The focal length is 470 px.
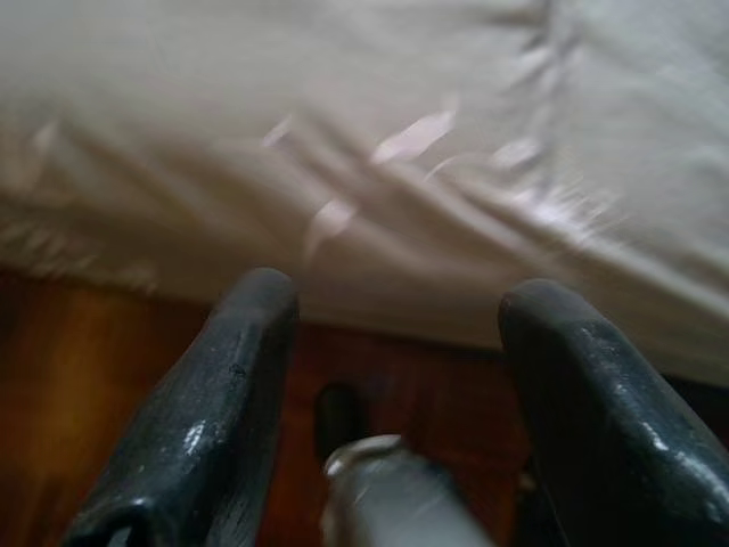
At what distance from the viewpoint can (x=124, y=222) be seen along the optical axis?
0.993 feet

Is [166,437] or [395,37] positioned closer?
[166,437]

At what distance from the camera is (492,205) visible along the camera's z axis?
29.7cm

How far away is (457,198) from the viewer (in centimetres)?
29.5

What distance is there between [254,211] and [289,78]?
8.9cm

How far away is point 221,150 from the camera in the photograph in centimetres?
28.6

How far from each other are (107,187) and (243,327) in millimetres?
275

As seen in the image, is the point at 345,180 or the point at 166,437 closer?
the point at 166,437

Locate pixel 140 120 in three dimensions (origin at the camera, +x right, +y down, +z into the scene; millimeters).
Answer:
(-144, -97, 284)

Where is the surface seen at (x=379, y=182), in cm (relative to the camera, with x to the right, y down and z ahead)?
(0.6, -5.9, 29.3)

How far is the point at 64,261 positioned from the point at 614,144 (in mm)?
427

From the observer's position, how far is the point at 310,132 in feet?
0.96

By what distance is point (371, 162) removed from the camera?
29.3 cm

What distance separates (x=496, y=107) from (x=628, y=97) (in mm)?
95

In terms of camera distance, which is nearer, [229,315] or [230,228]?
[229,315]

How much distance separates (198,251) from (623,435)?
0.30 metres

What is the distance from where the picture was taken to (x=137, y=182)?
290 mm

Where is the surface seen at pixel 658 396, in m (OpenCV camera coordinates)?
(0.038, 0.016, 0.061)

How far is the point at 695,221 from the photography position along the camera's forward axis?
0.30 m

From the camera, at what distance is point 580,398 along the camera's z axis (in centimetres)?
6.7

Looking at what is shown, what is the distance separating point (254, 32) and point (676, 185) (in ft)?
0.97
